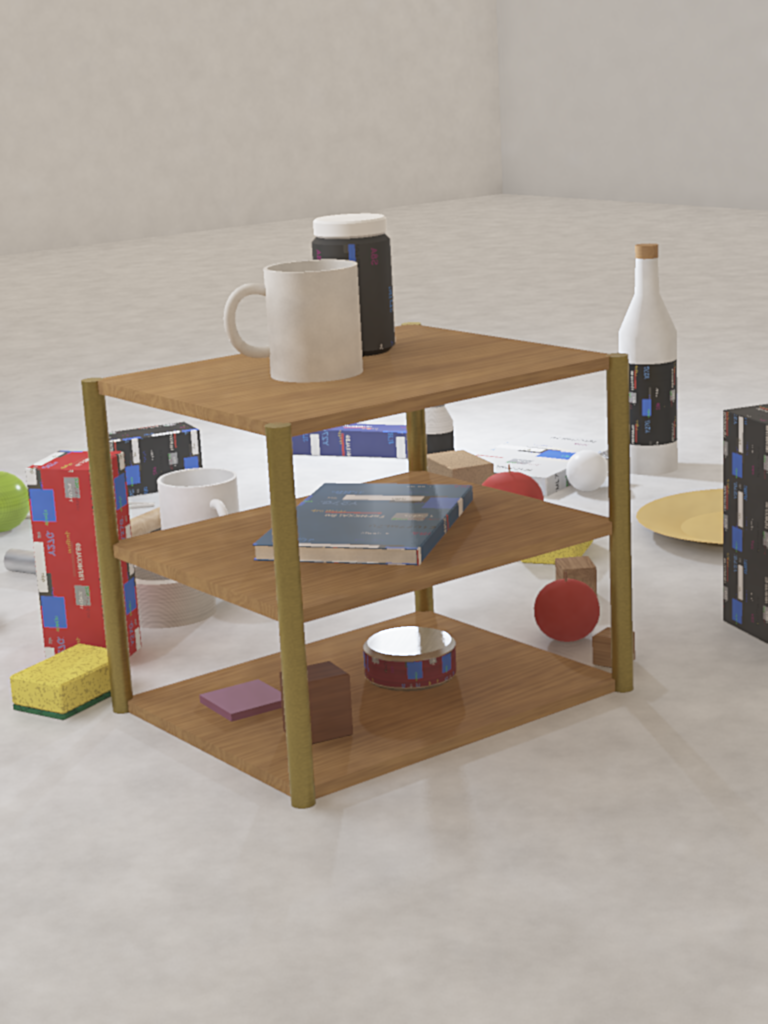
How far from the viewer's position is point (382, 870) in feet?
4.28

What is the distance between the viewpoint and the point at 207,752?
60.42 inches

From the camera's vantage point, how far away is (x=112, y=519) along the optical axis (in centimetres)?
159.2

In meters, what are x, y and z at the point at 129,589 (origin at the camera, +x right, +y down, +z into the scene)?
(-0.253, 0.077, 1.780)

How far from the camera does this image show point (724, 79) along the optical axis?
5.47 m

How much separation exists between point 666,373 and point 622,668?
82.0cm

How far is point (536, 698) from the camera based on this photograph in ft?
5.21

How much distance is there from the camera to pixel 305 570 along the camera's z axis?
1491 mm

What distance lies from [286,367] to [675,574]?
0.63 meters

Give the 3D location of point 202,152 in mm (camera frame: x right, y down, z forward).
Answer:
(-571, -1131, 5640)

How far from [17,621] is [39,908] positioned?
0.68 metres

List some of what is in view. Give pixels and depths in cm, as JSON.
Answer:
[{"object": "mug", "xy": [306, 320], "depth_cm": 148.9}, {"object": "can", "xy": [410, 659], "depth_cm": 161.1}]

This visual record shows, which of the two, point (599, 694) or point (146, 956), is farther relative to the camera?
point (599, 694)

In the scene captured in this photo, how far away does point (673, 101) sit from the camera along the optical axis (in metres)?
5.65

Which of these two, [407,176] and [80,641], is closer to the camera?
[80,641]

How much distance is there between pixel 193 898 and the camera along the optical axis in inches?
50.32

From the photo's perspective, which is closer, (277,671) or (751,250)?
(277,671)

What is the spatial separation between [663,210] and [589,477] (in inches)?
136.38
